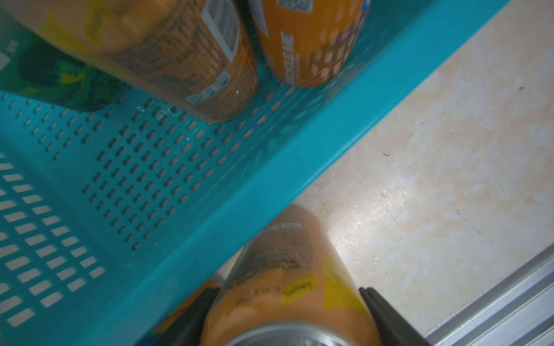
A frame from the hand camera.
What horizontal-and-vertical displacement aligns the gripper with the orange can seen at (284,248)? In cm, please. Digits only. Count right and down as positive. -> (+0.1, -3.0)
